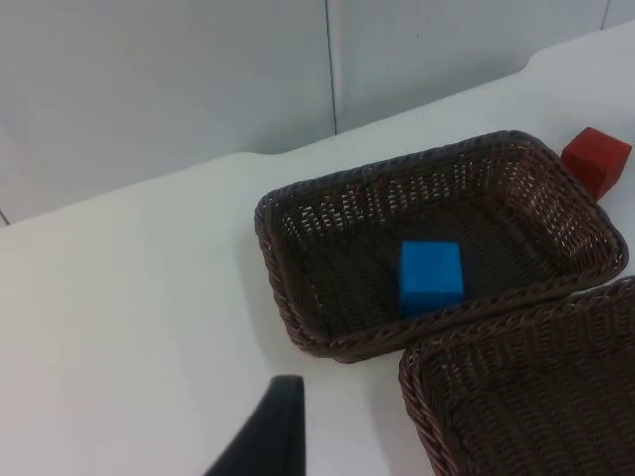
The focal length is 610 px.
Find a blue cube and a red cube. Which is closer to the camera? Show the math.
Blue cube: at (431, 270), depth ≈ 51.1 cm
Red cube: at (596, 158), depth ≈ 60.8 cm
Depths: 51.1 < 60.8
Closer: blue cube
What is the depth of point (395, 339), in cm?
46.9
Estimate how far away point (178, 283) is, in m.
0.607
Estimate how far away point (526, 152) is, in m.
0.601
